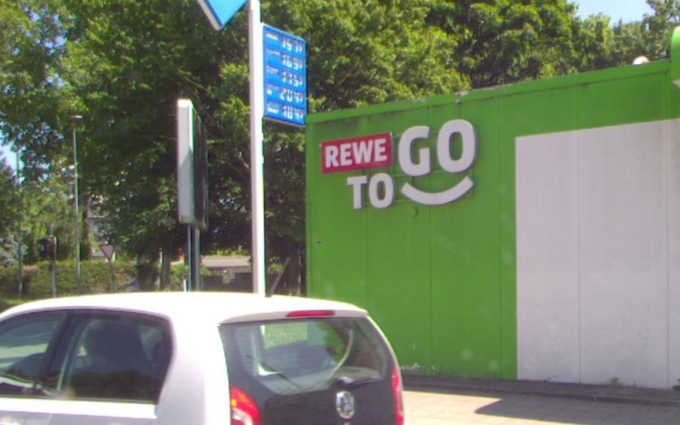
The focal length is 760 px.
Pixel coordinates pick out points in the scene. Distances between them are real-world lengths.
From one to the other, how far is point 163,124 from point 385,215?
52.0 ft

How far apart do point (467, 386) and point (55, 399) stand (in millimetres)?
6502

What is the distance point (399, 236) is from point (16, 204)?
135ft

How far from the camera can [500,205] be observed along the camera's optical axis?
390 inches

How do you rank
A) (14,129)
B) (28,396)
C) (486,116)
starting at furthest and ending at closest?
(14,129), (486,116), (28,396)

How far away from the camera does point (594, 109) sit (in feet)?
30.2

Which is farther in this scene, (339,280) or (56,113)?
(56,113)

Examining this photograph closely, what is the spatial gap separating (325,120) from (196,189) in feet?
26.2

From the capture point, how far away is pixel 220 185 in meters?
27.1

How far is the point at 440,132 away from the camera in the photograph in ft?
34.5

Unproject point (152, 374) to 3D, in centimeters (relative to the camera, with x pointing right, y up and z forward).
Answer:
(-80, -68, 339)

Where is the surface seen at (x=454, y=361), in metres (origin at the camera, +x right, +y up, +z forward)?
(1.58, -1.97, 10.22)

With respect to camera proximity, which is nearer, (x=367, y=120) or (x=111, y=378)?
(x=111, y=378)

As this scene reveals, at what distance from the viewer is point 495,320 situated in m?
9.85

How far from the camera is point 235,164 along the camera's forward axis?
28319 millimetres

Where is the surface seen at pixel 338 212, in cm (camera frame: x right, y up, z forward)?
(2, -2, 1164)

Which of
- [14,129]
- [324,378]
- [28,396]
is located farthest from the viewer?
[14,129]

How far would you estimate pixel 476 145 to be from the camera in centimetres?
1008

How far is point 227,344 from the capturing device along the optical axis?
3.39 m

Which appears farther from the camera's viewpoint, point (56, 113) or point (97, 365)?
point (56, 113)

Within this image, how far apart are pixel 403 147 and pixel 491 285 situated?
2.30m

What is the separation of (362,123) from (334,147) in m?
0.56

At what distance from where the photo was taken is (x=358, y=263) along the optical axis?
1136 cm
